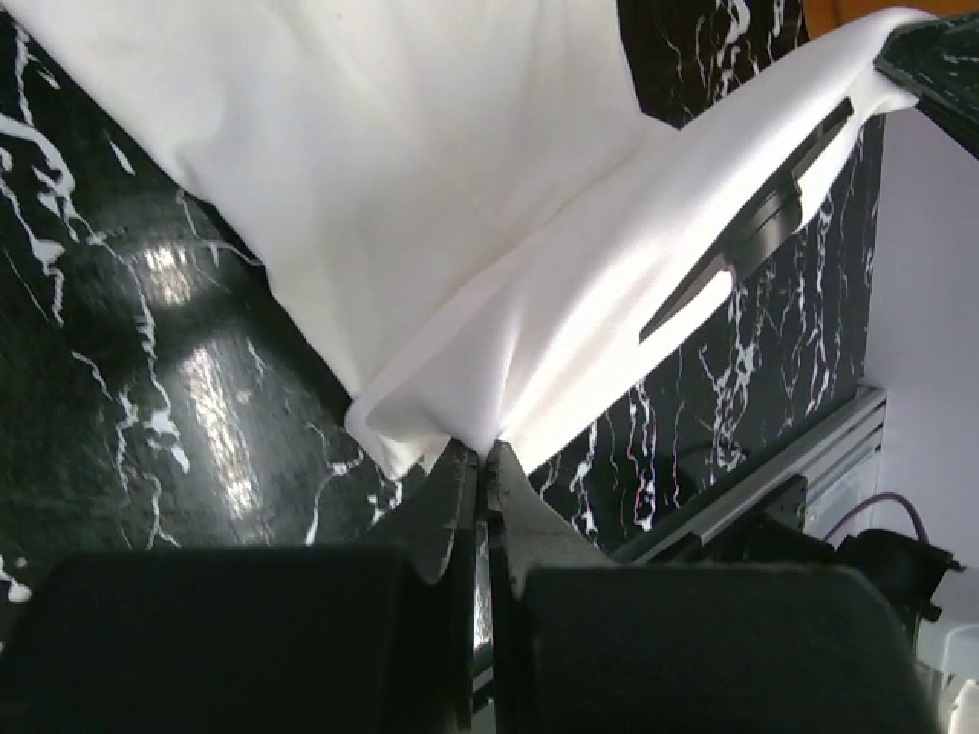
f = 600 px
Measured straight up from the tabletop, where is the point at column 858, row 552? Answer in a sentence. It's 0.096 metres up.
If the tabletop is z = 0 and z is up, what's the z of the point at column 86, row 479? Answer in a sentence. It's 0.000 metres up.
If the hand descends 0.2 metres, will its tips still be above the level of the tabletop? no
